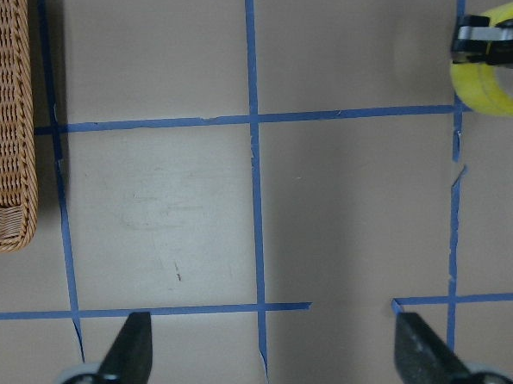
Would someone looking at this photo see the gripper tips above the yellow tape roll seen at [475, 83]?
no

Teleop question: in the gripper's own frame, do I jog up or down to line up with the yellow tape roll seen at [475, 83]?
up

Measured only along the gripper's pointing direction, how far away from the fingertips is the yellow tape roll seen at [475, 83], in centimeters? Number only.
23.4

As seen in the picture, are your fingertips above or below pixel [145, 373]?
above

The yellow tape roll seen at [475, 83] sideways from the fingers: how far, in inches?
8.4 right

